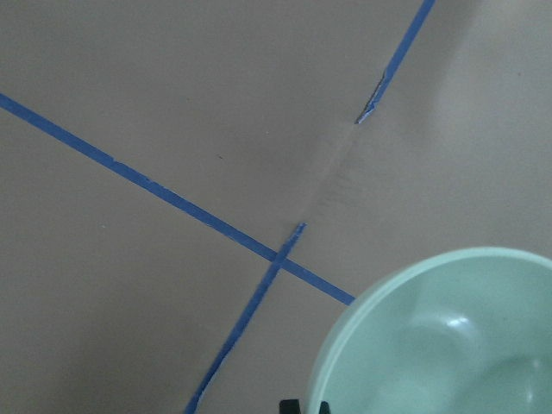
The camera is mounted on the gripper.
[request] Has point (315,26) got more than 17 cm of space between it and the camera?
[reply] yes
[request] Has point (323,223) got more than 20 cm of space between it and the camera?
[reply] yes
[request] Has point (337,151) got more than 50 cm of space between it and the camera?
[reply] no
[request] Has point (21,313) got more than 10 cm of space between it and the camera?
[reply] yes
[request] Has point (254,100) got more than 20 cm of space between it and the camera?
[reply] yes
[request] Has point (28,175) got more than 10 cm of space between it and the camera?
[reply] yes
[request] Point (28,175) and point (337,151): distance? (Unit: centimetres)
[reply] approximately 26.6 cm
